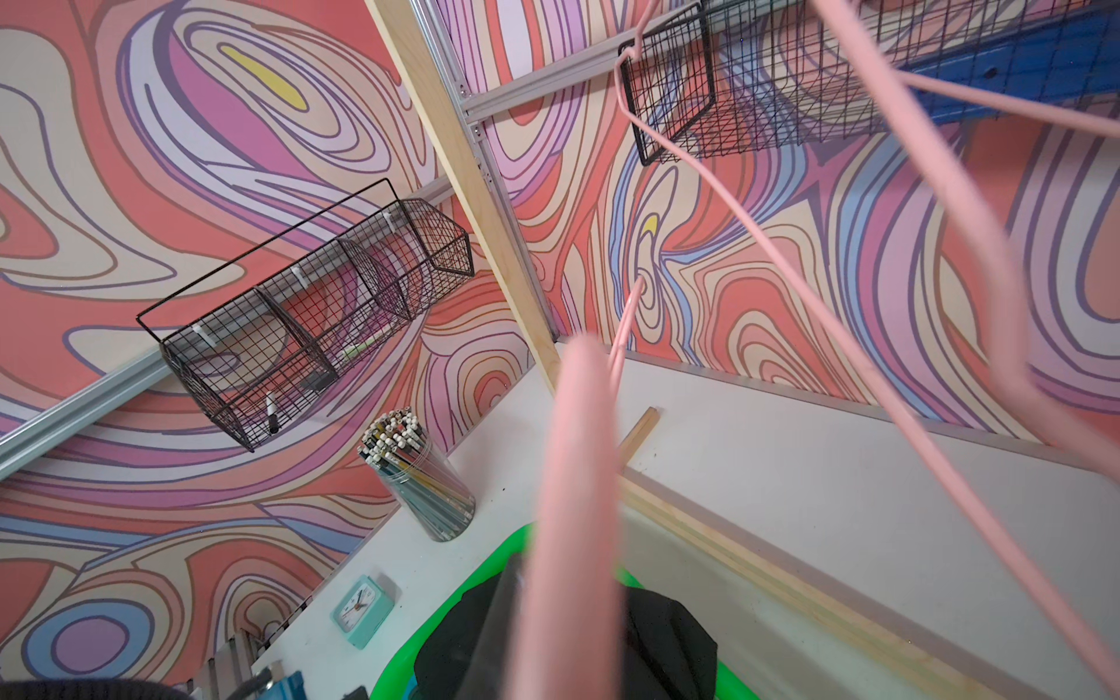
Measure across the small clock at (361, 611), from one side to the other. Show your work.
Real size: about 6.3 cm
Edges: (343, 597), (379, 626)
Size in pixels = sqrt((379 - 343)^2 + (626 - 597)^2) = 46 px
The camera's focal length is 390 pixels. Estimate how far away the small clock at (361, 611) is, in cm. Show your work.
Distance = focal length * real size / size in pixels = 390 * 6.3 / 46 = 53.4 cm
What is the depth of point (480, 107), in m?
0.64
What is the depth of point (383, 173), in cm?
62.3
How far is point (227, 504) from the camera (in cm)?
55.9
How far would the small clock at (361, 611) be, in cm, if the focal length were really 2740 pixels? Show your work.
Distance = focal length * real size / size in pixels = 2740 * 6.3 / 46 = 375.3 cm
